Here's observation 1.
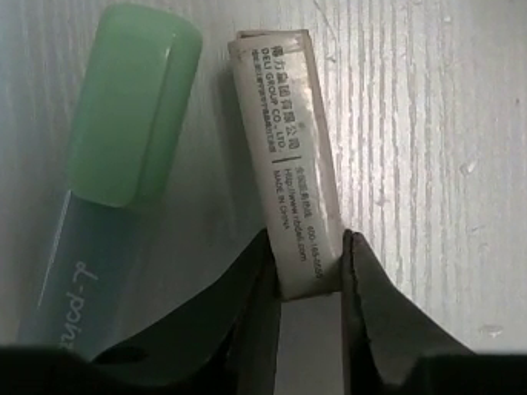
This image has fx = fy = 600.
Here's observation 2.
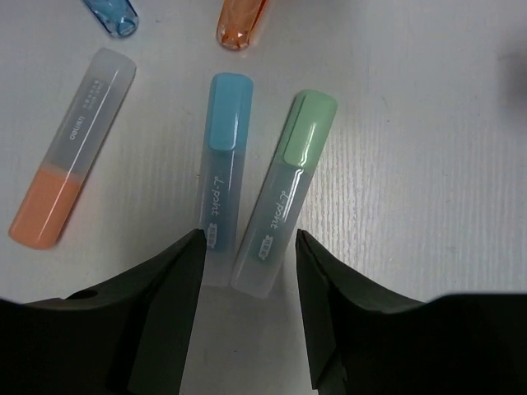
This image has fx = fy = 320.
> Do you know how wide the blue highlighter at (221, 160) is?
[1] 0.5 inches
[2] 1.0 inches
2
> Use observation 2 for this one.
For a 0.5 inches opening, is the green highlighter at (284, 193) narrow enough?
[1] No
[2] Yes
1
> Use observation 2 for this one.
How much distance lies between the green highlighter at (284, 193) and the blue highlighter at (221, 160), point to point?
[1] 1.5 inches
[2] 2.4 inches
1
